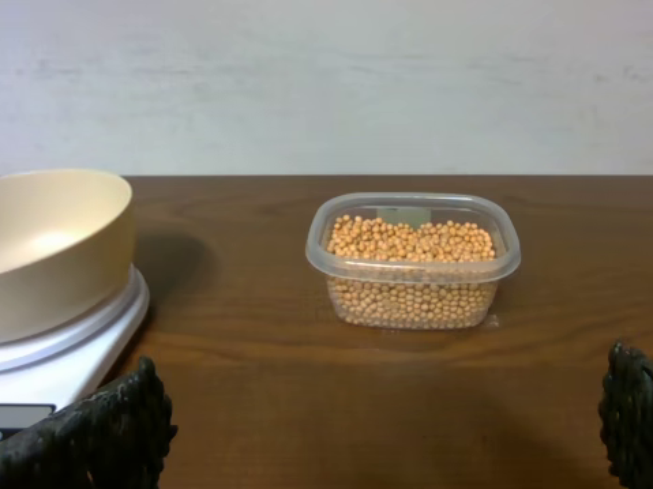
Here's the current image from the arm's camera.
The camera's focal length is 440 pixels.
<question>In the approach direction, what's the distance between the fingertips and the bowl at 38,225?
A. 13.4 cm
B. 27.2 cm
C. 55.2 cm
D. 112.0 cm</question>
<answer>B</answer>
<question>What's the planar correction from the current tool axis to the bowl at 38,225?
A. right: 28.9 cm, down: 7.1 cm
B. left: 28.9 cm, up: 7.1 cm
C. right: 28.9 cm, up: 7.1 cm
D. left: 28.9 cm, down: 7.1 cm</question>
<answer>D</answer>
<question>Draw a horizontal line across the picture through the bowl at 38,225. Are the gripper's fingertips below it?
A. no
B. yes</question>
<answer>B</answer>
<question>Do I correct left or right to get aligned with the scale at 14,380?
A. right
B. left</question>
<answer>B</answer>
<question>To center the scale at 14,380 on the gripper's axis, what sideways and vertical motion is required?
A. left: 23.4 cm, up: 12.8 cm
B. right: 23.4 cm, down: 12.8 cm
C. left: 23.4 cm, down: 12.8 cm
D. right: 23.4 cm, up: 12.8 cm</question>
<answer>C</answer>
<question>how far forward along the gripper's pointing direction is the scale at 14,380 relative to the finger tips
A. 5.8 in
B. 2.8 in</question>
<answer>A</answer>
